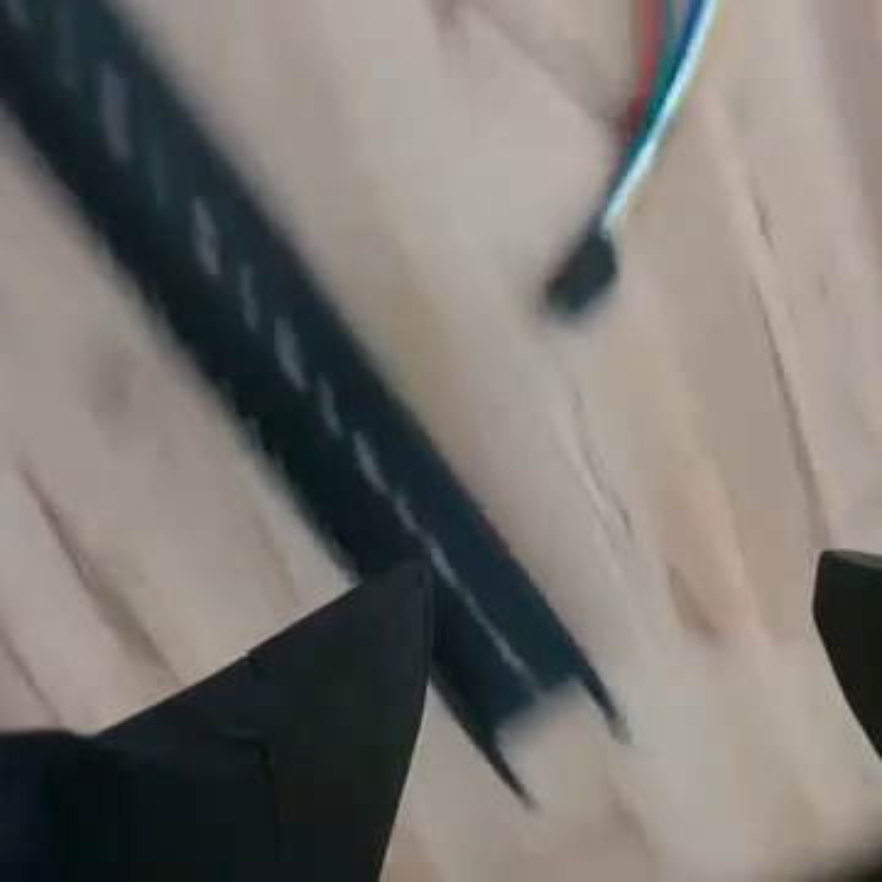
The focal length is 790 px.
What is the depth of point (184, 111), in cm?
27.8
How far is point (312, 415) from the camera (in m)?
0.303
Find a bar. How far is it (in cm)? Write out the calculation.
Location: (256, 368)
Opposite edges: (225, 400), (339, 315)
Size in the image = √((339 − 225)² + (400 − 315)²) = 142 px
True size ≈ 5.3 cm
Depth = focal length × true size / size in the image = 790 × 5.3 / 142 = 29.5 cm
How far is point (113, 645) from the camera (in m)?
0.302
